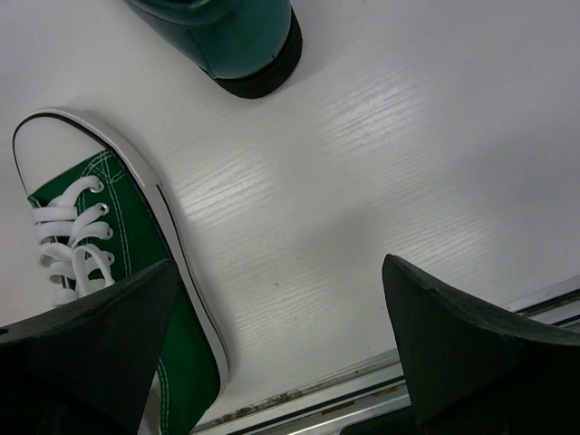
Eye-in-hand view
3D dist point [234, 159] to the glossy dark green leather loafer at [240, 41]: 3.9 inches
estimated depth of point [234, 159]: 10.8 inches
point [235, 70]/point [215, 255] farther from lens: Point [215, 255]
